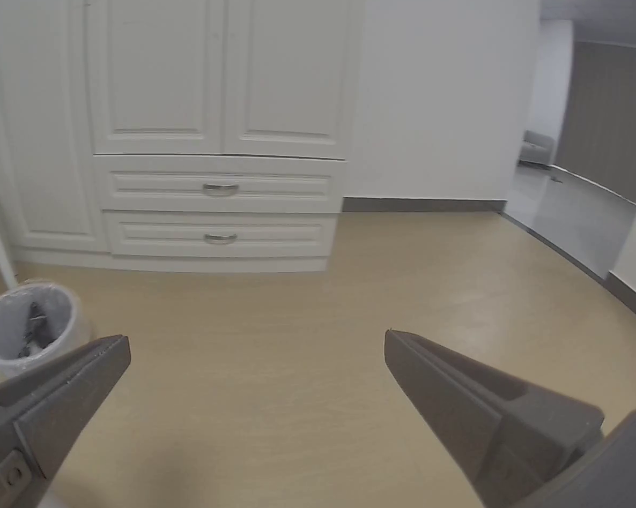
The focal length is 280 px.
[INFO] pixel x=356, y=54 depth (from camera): 68.3 cm.
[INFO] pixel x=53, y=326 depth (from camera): 44.5 cm.
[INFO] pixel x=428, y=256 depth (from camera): 134.2 cm.
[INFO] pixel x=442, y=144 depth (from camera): 156.7 cm.
